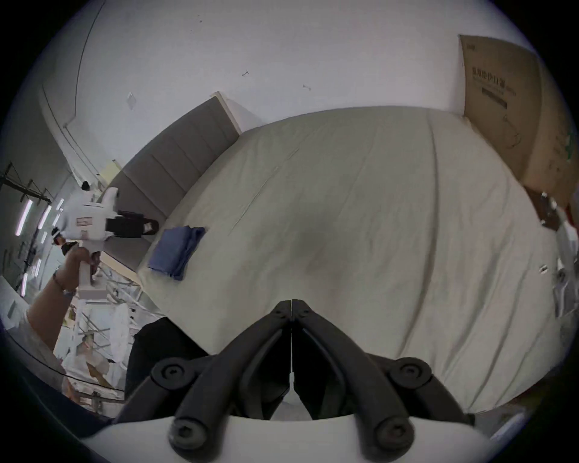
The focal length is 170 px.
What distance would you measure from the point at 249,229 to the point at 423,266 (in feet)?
1.38

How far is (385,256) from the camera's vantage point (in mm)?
294

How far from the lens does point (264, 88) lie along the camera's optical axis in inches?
31.98

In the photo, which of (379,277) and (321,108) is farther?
(321,108)

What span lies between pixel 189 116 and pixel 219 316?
1.04 m

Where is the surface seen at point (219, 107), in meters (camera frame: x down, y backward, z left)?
(-0.844, -0.897, 0.478)

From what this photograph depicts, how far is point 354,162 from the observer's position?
1.595ft

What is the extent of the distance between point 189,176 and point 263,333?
3.288 ft

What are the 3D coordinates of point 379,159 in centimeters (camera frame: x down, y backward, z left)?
(-22.7, -45.9, -28.1)

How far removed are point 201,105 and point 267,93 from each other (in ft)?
1.38

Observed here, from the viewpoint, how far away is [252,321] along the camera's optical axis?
0.994 feet

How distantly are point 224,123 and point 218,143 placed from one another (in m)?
0.16

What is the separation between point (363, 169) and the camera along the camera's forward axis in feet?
1.48

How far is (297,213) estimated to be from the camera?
1.421 ft

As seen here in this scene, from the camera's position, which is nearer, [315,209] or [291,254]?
[291,254]

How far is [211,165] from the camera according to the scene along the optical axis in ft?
3.07

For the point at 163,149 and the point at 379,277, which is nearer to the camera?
the point at 379,277

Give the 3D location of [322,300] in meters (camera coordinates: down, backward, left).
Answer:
(0.124, -0.289, -0.060)

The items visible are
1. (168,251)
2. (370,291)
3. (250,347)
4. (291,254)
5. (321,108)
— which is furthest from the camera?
(321,108)

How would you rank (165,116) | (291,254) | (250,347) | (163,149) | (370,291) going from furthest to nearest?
1. (165,116)
2. (163,149)
3. (291,254)
4. (370,291)
5. (250,347)

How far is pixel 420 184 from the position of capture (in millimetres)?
355

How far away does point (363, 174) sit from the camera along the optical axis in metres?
0.44

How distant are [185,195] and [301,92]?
2.899 feet
